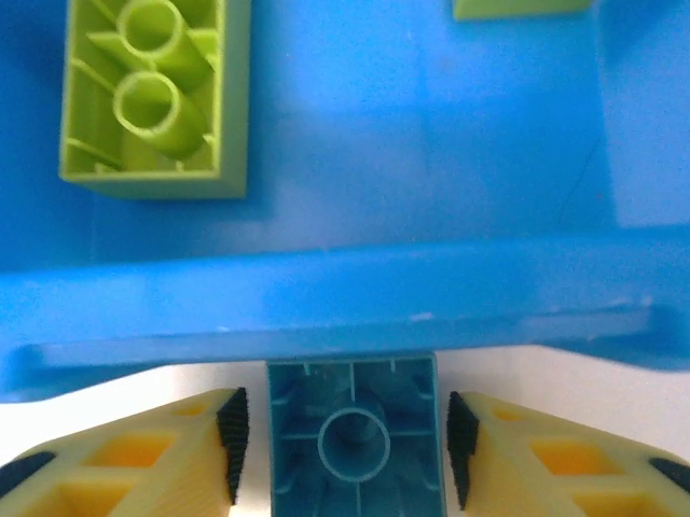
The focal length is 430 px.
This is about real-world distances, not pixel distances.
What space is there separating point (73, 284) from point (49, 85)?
7.2 centimetres

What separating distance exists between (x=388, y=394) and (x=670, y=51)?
88mm

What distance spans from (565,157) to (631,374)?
0.173 feet

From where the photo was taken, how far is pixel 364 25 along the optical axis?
105 mm

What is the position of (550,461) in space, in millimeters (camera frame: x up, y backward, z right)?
(-34, -71, 35)

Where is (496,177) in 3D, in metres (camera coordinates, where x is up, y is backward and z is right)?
(0.019, -0.100, 0.036)

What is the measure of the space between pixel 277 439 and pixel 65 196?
76mm

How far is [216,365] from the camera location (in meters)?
0.104

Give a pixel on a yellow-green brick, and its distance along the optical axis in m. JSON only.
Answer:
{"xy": [156, 97], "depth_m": 0.096}

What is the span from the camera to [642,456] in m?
0.063

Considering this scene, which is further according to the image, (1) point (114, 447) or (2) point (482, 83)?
(2) point (482, 83)

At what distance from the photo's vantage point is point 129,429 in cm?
7.0

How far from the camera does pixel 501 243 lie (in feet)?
0.161

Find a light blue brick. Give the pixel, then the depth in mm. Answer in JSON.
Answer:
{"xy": [353, 461], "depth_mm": 81}

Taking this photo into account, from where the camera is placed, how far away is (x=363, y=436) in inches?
3.42

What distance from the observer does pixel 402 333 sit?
49 millimetres

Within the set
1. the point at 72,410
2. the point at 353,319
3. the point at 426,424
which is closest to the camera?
the point at 353,319

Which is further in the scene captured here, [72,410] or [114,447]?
[72,410]

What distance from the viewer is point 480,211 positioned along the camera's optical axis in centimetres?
10.0
